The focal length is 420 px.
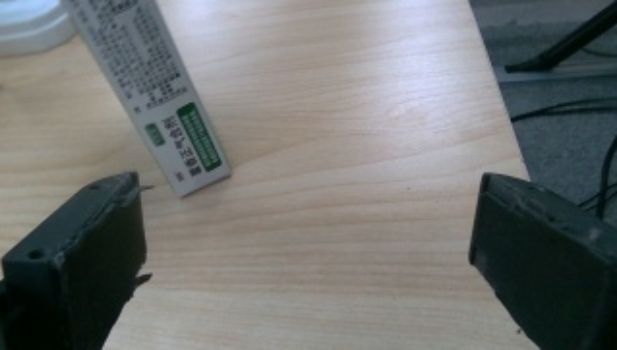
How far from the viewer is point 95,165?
0.728 feet

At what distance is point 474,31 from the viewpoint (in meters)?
0.257

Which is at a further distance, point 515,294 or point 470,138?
point 470,138

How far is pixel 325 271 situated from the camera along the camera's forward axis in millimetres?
154

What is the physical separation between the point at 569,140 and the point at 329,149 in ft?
3.464

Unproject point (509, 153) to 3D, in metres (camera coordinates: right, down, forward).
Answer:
(0.084, -0.009, 0.183)

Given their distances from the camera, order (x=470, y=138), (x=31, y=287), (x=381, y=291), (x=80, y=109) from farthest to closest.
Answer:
(x=80, y=109) → (x=470, y=138) → (x=381, y=291) → (x=31, y=287)

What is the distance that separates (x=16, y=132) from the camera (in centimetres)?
26.0

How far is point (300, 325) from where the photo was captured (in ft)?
0.462

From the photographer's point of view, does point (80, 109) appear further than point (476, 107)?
Yes

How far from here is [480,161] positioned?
0.182 metres

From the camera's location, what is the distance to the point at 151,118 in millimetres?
162

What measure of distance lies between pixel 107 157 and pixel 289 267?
0.132 meters

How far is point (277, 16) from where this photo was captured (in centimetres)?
32.0

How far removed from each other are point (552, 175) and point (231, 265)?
1011 millimetres

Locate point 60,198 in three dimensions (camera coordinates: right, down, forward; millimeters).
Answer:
(-127, 12, 206)

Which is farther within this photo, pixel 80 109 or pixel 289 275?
pixel 80 109

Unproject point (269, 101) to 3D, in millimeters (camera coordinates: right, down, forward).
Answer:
(-22, -42, 239)

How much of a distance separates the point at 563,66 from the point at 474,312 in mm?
1354

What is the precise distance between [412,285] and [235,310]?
0.204ft

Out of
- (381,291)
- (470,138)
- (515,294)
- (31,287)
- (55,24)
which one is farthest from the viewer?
(55,24)

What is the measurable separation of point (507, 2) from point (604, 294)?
177.3cm

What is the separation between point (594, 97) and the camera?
1.145m
